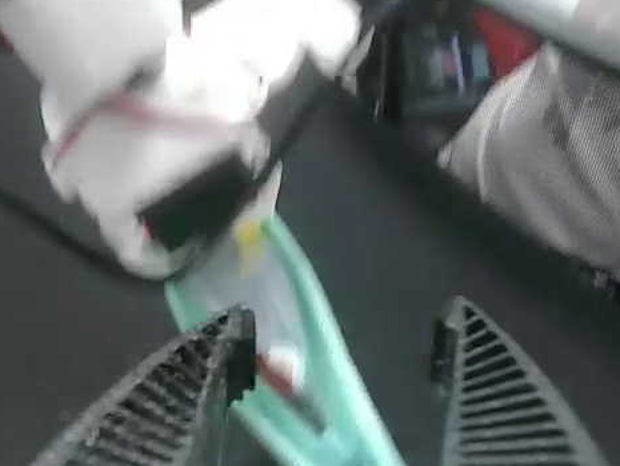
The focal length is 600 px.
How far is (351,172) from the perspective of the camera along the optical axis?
1.812ft

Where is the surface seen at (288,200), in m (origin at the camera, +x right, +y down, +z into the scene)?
(-0.018, -0.027, 0.500)

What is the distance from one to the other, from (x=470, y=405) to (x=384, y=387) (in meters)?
0.30

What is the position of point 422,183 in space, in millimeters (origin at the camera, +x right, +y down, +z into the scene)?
(105, -46, 566)

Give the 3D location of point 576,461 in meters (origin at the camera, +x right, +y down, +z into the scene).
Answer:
(0.036, 0.031, 0.084)

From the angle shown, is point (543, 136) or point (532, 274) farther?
point (543, 136)

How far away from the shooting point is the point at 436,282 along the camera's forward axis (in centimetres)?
46.8

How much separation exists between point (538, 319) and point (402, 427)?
0.532 feet

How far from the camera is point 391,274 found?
46.2cm

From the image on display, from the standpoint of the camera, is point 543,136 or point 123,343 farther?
point 543,136

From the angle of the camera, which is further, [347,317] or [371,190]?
[371,190]

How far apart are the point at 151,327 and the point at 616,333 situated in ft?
1.15

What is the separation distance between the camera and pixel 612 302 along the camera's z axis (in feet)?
1.65

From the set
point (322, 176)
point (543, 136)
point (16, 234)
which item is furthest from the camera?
point (543, 136)

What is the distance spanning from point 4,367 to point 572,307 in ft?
1.32

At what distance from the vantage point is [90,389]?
33.8cm

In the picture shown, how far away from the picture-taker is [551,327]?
0.46 meters

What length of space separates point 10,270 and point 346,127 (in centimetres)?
34.7

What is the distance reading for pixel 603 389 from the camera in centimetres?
42.9

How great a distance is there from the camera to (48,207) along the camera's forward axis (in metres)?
0.43

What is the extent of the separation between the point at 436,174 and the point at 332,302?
8.52 inches

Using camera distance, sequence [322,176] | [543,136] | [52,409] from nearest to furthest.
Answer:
[52,409] → [322,176] → [543,136]

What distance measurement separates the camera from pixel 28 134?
0.50m
